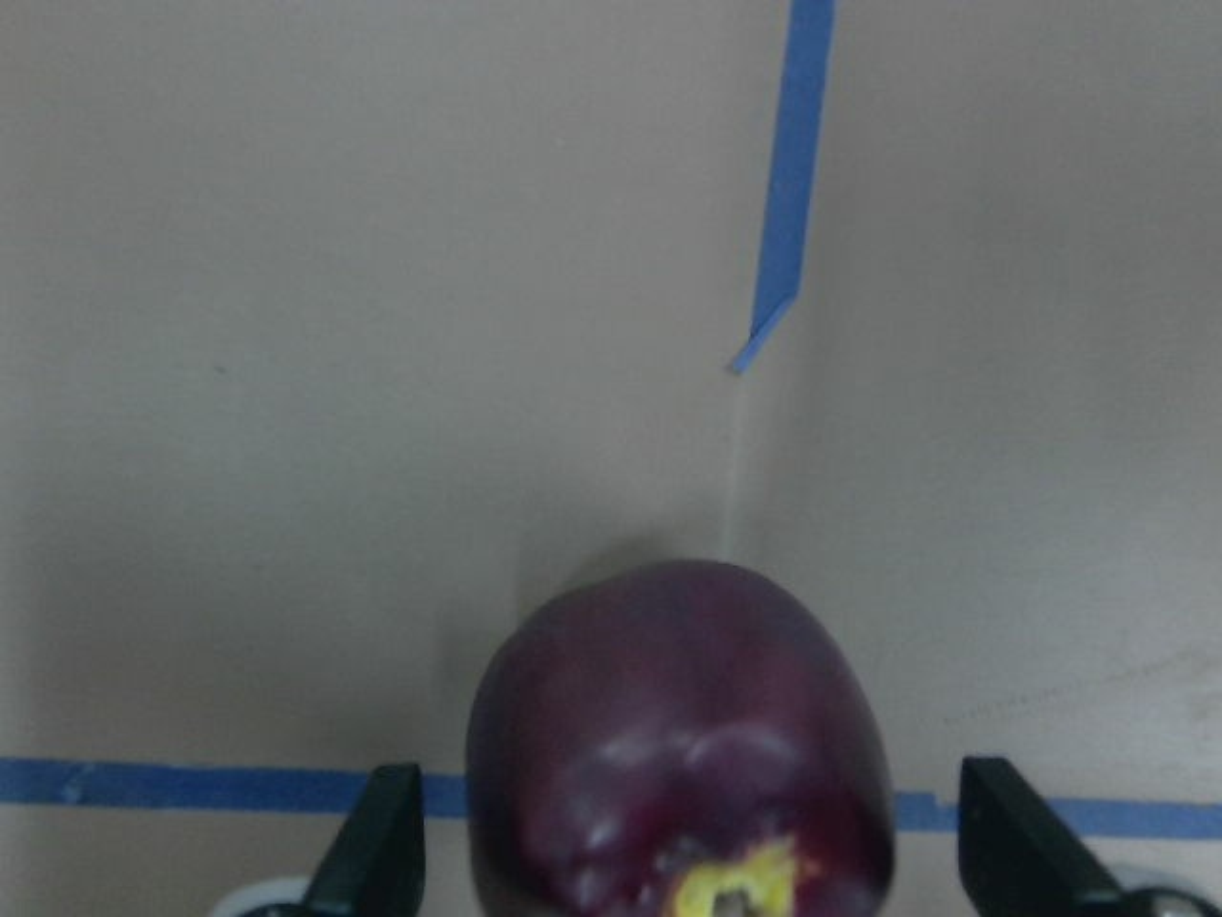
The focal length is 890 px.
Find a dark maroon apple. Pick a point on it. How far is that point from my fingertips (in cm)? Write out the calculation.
Where the fingertips would meet: at (684, 779), depth ≈ 16.0 cm
Dark maroon apple: at (676, 759), depth ≈ 14.4 cm
Ahead = object depth − fingertip depth = 14.4 − 16.0 = -1.6 cm
Right of the fingertips ≈ -0.3 cm
Down from the fingertips ≈ -0.9 cm
Distance = √(ahead² + right² + down²) = √((-1.6)² + (-0.3)² + (-0.9)²) = 1.9 cm
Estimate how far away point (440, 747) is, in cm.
19.5
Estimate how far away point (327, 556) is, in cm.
18.8
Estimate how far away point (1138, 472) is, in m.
0.211
